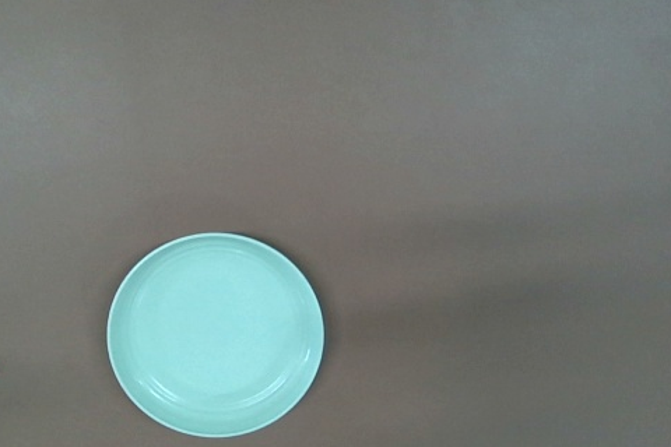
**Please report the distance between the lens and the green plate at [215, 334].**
Somewhere near 51.8 cm.

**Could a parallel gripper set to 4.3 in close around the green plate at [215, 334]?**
no

